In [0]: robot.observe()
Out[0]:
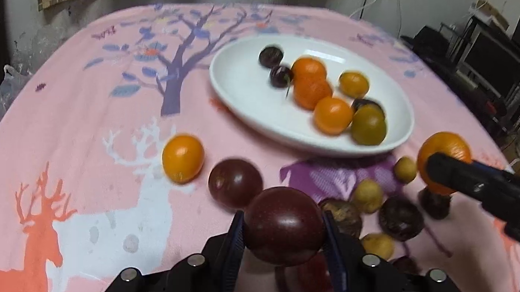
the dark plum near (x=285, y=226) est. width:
39mm.
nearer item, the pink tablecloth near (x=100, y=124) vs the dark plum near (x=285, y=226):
The dark plum.
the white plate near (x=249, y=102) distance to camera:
244mm.
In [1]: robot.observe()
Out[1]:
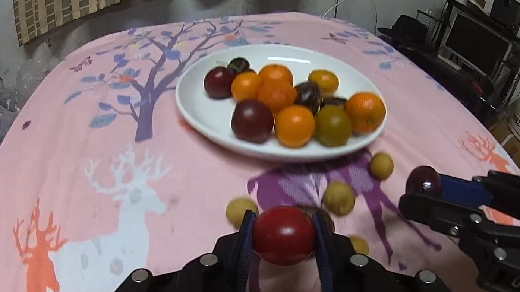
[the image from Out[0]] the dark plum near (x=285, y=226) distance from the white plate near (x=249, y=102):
176mm.
